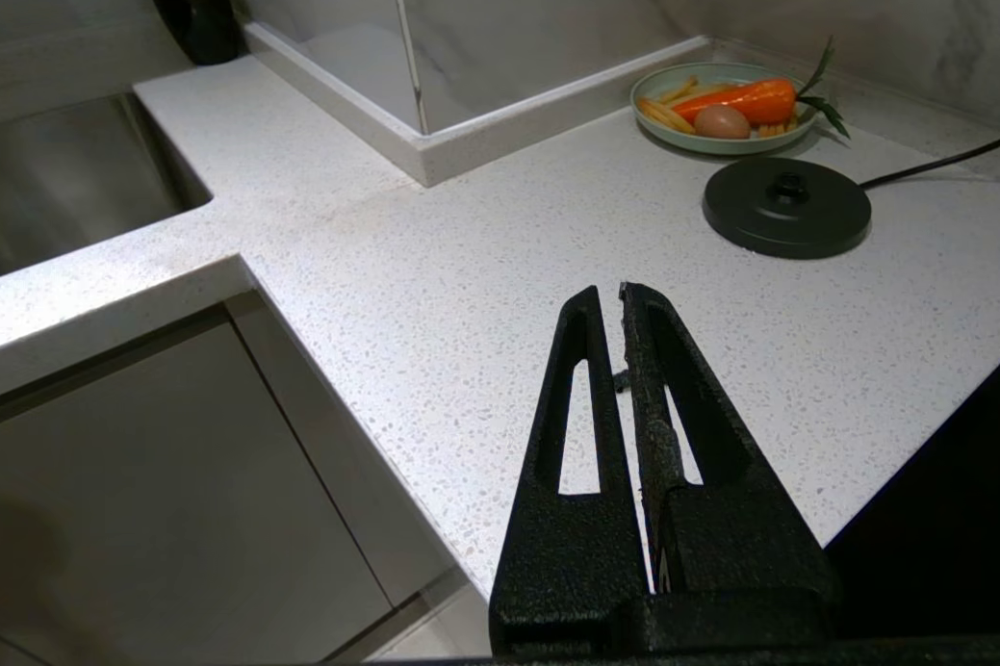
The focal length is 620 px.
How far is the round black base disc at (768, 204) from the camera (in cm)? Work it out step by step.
Actual span ≈ 13.7 cm
Edge pixels: (705, 196), (869, 219)
Span in pixels = √((869 − 705)² + (219 − 196)²) = 166 px
Depth = focal length × actual span / span in pixels = 620 × 13.7 / 166 = 51.2 cm
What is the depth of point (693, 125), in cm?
64.3
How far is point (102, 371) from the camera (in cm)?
52.4
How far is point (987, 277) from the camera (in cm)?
48.3
